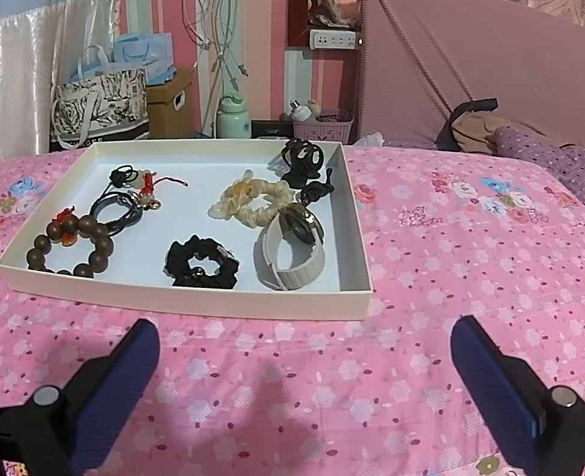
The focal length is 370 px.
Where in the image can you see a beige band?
(293, 251)

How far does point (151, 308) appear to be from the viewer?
0.273 m

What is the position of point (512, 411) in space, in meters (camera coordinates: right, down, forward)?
(0.051, 0.042, 0.069)

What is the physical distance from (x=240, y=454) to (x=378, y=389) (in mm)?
99

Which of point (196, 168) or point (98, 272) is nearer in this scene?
point (98, 272)

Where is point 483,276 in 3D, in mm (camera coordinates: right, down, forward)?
(173, 37, 302)

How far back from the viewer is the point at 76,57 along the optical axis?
82.5 cm

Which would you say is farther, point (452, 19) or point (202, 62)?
point (202, 62)

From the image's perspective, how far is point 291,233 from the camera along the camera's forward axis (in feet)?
1.158

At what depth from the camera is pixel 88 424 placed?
0.067m

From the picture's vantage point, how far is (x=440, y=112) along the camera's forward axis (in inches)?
41.94

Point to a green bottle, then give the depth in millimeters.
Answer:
[234, 117], 1126 millimeters

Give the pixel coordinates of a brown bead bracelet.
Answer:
(71, 246)

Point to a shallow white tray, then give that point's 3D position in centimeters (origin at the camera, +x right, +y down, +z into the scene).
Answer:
(183, 299), at (-8.1, 4.6, 26.2)

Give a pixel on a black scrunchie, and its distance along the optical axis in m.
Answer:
[201,263], 0.319 m

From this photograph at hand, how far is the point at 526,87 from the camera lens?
40.20 inches

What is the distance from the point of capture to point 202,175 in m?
0.432

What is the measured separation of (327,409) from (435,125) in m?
1.080

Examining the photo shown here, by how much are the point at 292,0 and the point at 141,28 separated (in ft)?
1.658

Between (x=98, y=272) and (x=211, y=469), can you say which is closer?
(x=211, y=469)

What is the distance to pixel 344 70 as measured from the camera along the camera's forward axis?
1128 mm

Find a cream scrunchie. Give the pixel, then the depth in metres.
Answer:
(252,197), 0.367 metres

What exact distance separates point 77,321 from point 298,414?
189 millimetres
